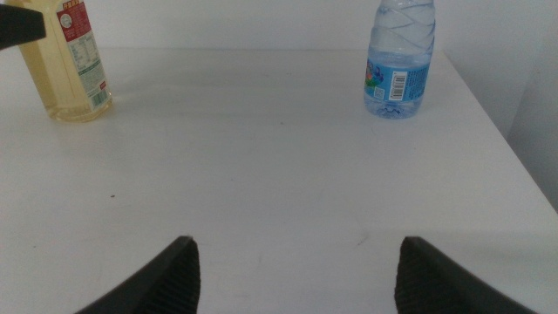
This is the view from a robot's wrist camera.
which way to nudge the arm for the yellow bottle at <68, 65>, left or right left
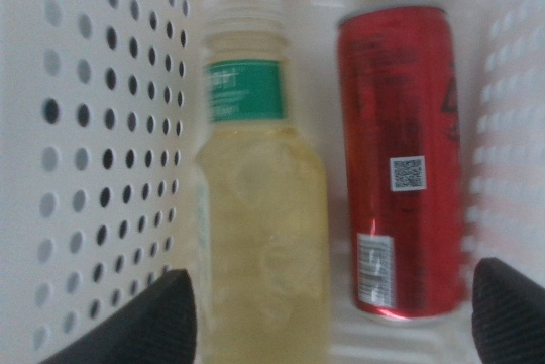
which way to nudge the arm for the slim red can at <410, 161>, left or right right
